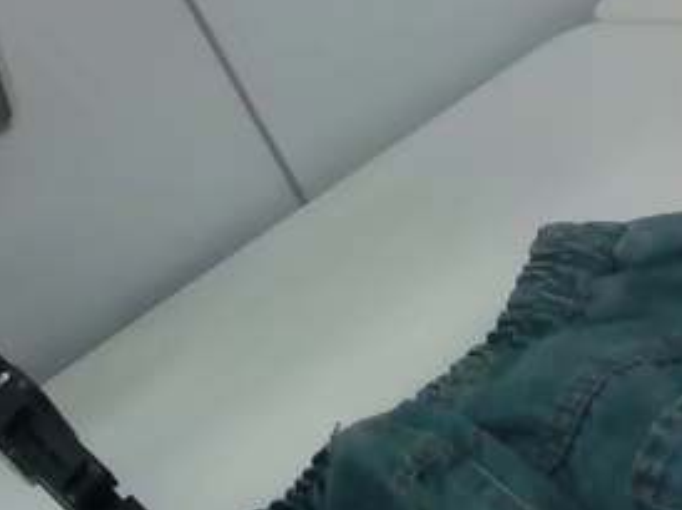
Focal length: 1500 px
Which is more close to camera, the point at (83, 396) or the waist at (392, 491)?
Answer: waist at (392, 491)
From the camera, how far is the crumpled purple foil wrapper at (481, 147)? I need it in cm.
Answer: Can't see any crumpled purple foil wrapper
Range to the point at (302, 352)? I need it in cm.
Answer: 68.0
